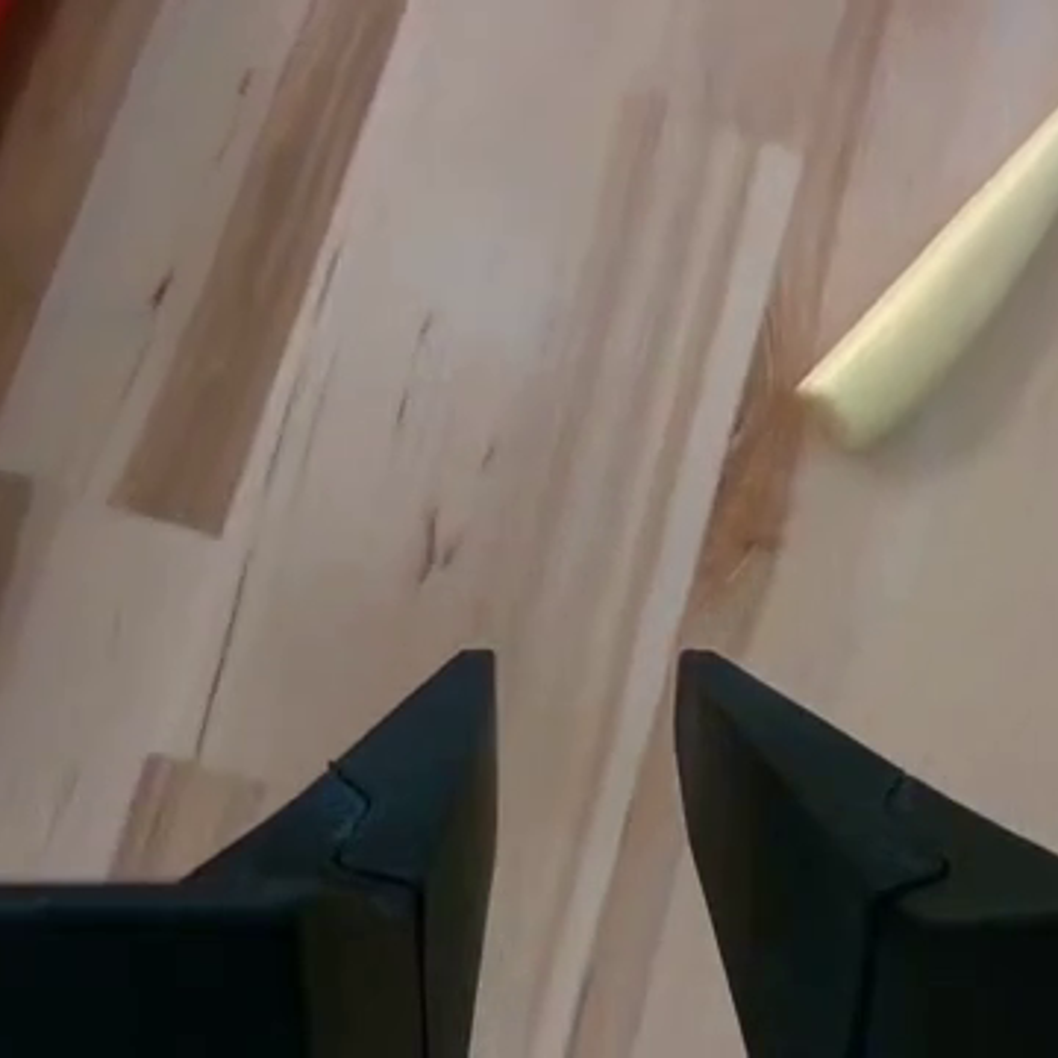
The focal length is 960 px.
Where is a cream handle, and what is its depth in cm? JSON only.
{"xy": [880, 371], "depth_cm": 18.3}
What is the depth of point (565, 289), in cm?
18.8
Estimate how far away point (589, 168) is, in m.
0.191
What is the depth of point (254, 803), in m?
0.169
